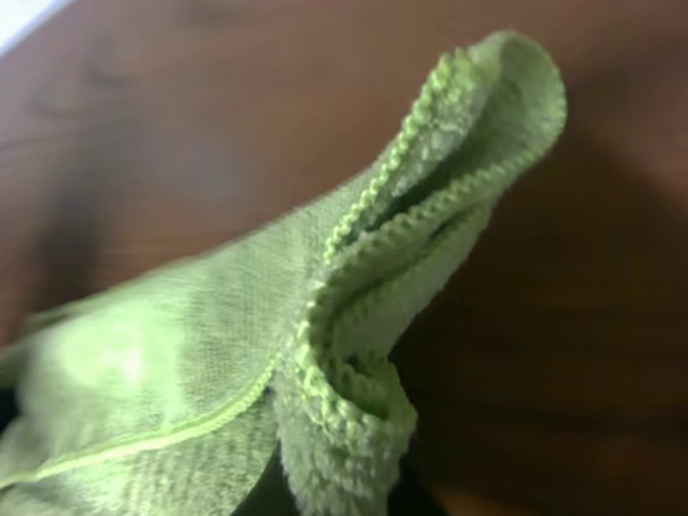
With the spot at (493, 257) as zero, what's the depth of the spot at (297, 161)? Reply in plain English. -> by 5.2 cm
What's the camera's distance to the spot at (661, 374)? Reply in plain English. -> About 9.9 cm from the camera.
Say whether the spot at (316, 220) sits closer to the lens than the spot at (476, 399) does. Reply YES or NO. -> NO
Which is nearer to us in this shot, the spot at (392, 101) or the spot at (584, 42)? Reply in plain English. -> The spot at (584, 42) is nearer.
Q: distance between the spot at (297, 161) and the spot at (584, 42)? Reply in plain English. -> roughly 9.9 cm
